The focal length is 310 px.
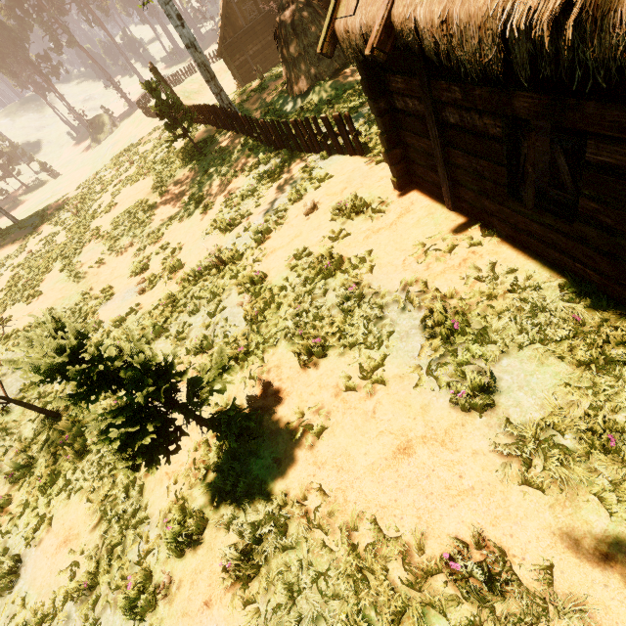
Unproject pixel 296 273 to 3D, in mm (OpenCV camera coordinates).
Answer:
(-397, -975, 7707)

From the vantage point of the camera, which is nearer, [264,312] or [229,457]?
[229,457]

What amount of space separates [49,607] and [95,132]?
74.9 m

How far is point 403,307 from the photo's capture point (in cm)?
568

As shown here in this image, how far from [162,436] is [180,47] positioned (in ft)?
350

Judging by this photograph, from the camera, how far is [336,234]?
25.8 ft

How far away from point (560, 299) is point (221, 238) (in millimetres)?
9846

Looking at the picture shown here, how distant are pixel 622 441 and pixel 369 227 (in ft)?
18.8

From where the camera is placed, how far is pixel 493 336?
15.0ft

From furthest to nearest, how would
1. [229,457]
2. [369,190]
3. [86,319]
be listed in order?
[86,319], [369,190], [229,457]

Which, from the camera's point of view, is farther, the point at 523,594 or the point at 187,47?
the point at 187,47

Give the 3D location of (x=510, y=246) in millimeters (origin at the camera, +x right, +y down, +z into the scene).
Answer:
(3367, -1128, 5348)

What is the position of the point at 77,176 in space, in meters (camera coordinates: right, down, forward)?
(-30.58, -17.74, 40.69)

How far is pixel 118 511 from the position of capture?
5.95 m

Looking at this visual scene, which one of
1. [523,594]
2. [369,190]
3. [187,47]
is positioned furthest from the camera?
[187,47]

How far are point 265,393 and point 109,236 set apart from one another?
569 inches

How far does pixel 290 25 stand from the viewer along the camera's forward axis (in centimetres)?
1323

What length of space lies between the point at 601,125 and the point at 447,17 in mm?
1906

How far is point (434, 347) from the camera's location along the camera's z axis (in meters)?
4.91

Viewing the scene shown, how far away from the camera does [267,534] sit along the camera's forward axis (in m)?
4.53

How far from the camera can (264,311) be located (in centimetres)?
750

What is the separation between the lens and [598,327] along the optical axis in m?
3.98

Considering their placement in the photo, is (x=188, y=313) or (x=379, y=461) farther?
(x=188, y=313)
